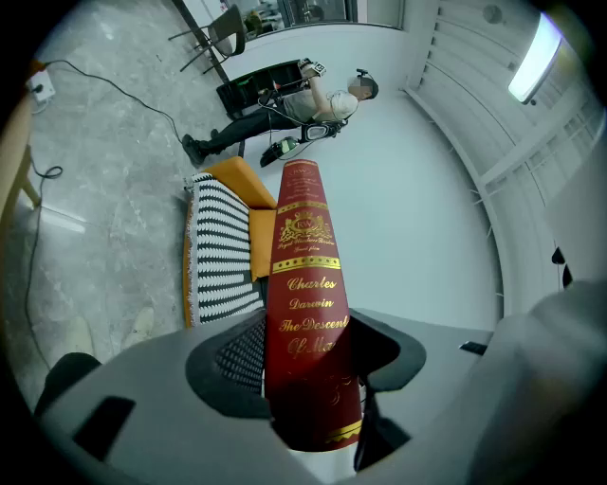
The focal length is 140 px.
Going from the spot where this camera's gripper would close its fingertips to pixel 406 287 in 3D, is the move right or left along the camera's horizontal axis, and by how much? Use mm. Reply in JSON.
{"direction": "right", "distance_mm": 813}

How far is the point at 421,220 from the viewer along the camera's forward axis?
1.05m

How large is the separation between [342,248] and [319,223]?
1051mm

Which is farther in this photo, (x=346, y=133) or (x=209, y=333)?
(x=346, y=133)

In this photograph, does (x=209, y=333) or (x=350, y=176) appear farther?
(x=350, y=176)

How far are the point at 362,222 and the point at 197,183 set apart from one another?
1184 millimetres

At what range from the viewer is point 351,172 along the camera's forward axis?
124.3 cm

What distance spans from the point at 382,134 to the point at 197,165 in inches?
73.55

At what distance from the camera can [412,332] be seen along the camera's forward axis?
0.06 meters

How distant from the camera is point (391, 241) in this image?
106.9cm

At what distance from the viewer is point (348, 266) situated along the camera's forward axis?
1089 mm

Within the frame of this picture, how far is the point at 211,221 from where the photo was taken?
641 millimetres

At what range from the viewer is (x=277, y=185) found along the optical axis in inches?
52.85

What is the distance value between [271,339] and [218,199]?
32.11 inches

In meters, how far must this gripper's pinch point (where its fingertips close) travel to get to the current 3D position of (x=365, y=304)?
1.11

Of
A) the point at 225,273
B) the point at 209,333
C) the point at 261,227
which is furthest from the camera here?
the point at 261,227

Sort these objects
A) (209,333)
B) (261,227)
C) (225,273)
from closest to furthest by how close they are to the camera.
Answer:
(209,333), (225,273), (261,227)

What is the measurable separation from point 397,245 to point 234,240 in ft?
3.94

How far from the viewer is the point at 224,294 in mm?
624

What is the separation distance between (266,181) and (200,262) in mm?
1088

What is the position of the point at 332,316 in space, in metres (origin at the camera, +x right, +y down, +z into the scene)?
(0.019, 0.052, 0.091)

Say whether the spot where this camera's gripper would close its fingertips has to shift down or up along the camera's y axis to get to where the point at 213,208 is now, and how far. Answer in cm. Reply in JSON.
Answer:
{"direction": "up", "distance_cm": 22.7}

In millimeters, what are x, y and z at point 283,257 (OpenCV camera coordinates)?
(-17, 12, 111)

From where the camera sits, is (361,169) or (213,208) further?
(361,169)

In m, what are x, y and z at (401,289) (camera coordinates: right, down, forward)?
(0.778, 0.379, 0.986)

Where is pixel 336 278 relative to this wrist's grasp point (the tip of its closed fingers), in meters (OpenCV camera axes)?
(0.016, -0.026, -0.006)

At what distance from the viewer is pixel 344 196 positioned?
121.2 cm
